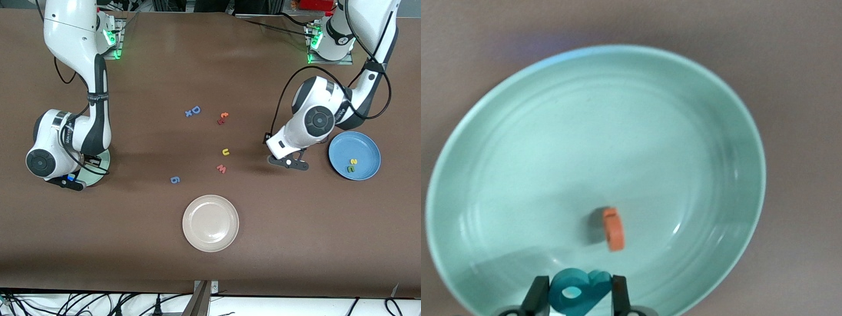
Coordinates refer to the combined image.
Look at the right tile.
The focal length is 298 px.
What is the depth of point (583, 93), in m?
0.156
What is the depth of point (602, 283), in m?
0.144
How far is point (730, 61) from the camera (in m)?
0.175
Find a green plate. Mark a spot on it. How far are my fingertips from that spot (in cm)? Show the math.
Where the fingertips would meet: pixel (581, 294), depth ≈ 16.4 cm
Green plate: pixel (507, 154), depth ≈ 16.2 cm
Forward = object depth − fingertip depth = 16.2 − 16.4 = -0.2 cm
Right of the fingertips ≈ -4.0 cm
Down from the fingertips ≈ -7.7 cm
Distance = √(forward² + right² + down²) = √((-0.2)² + (-4.0)² + (-7.7)²) = 8.7 cm
